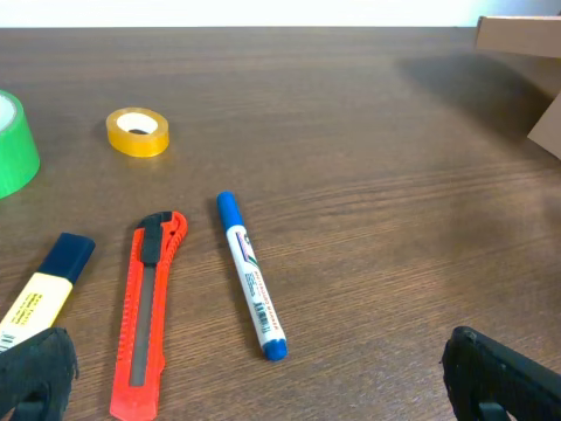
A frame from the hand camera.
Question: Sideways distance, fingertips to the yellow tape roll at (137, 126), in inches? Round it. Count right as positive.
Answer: -5

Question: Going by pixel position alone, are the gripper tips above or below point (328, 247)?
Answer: below

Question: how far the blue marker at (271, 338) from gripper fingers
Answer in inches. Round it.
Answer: 5

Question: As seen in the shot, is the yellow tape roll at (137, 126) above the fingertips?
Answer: yes

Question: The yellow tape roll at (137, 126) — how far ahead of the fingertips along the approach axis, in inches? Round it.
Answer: 11

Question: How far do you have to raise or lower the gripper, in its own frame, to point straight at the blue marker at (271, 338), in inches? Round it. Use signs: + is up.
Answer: -4

